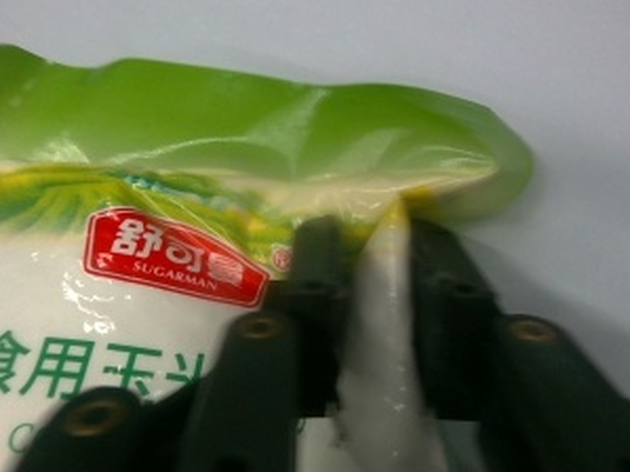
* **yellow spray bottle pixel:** Can't see any yellow spray bottle.
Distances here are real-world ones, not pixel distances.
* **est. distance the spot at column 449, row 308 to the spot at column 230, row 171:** 5 cm.
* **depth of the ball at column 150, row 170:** No ball visible.
